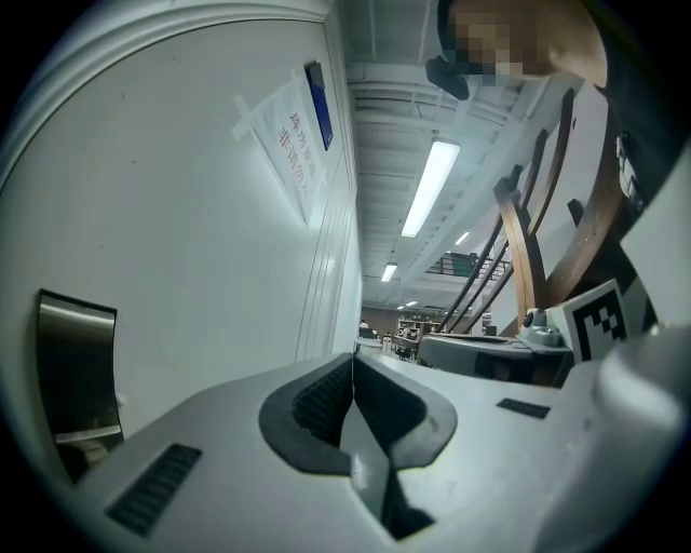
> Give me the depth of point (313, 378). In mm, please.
It's 71 mm away.
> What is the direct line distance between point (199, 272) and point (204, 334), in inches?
Roughly 3.1 in.
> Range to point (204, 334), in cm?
Maybe 16.1 cm.
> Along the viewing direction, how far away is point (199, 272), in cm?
Approximately 15.4 cm.
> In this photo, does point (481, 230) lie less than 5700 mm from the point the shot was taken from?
yes
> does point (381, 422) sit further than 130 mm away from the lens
no
